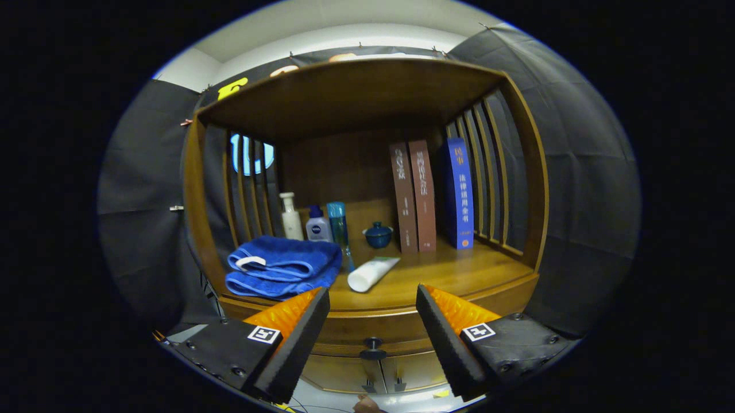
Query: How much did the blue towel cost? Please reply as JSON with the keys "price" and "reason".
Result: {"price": null, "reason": "The photo can't show what the towel cost."}
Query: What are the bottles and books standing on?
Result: A wooden cabinet shelf
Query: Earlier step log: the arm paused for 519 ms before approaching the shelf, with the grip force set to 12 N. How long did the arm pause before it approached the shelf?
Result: The arm paused for 519 ms before approaching the shelf.
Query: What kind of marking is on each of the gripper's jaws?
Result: A black-and-white square marker
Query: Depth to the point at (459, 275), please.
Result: Around 0.263 meters.
